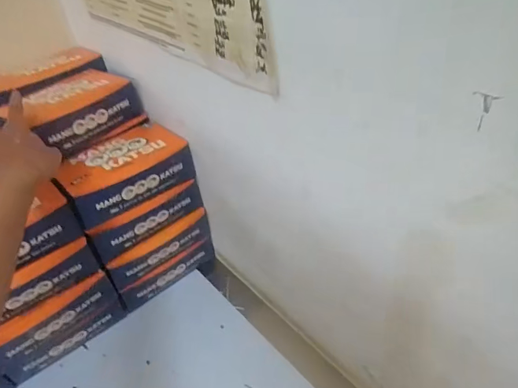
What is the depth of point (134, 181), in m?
0.551
